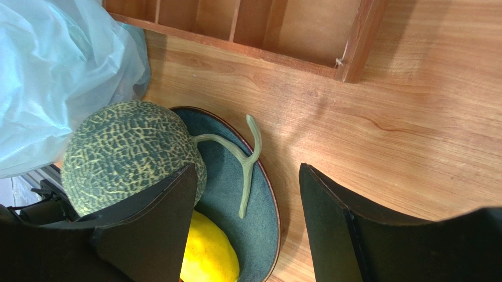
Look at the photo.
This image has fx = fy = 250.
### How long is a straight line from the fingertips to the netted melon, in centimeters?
9.0cm

